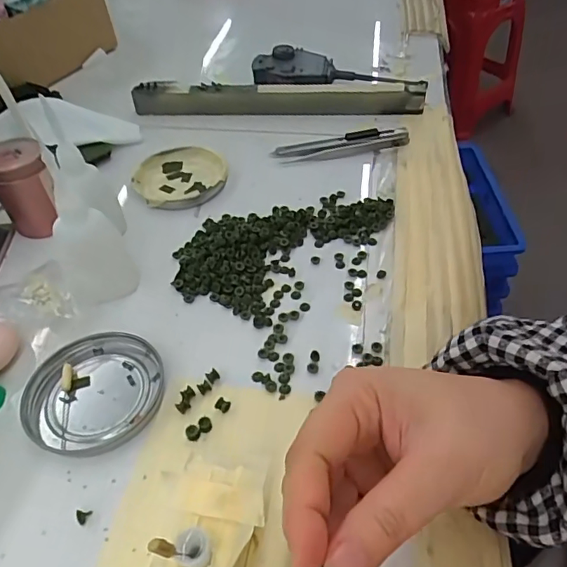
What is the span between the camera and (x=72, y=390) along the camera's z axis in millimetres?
316

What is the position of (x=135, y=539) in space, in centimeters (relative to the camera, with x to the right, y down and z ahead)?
(-7.3, 12.7, 25.4)

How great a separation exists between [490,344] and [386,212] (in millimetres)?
190

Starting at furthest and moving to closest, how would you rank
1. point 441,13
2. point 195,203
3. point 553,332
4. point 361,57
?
point 361,57
point 441,13
point 195,203
point 553,332

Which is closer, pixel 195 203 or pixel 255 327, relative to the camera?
pixel 255 327

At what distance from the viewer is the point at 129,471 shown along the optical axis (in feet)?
0.912

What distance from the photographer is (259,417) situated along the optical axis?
0.294m

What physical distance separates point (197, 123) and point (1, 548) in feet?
1.302

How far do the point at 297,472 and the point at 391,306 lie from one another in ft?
0.612

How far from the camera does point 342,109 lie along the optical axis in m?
0.513

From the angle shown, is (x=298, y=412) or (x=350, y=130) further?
(x=350, y=130)

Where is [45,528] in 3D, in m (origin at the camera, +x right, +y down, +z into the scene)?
(-0.119, 0.123, 0.262)

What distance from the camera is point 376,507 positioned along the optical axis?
172mm

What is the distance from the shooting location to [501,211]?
1.047 meters

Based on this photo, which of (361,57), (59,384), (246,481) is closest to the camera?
(246,481)

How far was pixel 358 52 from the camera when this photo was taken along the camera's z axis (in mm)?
1170

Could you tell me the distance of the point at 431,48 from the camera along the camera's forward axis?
61.5 centimetres

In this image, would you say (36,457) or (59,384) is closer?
(36,457)

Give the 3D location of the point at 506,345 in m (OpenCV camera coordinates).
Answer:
(0.103, 0.029, 0.224)

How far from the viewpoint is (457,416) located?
197 millimetres

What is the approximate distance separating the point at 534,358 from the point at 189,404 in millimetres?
191

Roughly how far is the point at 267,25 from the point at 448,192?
2.742 feet

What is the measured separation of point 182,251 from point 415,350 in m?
0.190
